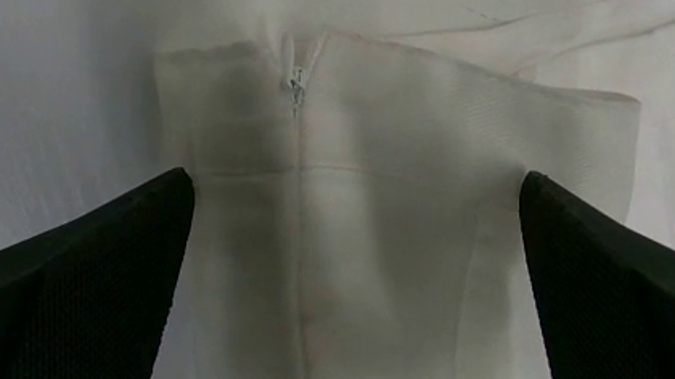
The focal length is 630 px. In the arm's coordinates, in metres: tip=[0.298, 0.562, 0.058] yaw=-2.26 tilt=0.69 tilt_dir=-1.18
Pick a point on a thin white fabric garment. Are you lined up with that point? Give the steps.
Thin white fabric garment: pixel (370, 354)
Going straight down, the gripper lands at: (338, 164)
Error right in the image ≈ 0.006 m
Error up in the image ≈ -0.052 m
Image right, in the arm's axes = (cos(yaw), sin(yaw)) = (cos(-2.26), sin(-2.26)) = (-0.636, -0.772)
Image up, in the arm's axes = (-sin(yaw), cos(yaw)) = (0.772, -0.636)
Move = error right × image right + error up × image up = 0.006 × (-0.636, -0.772) + (-0.052) × (0.772, -0.636) = (-0.044, 0.028) m
New position = tip + move = (0.298, 0.562) + (-0.044, 0.028) = (0.254, 0.590) m
Length of the move = √((-0.044)² + 0.028²) = 0.052 m
Lined up (within 0.02 m)? 0.052 ≥ 0.02, so no
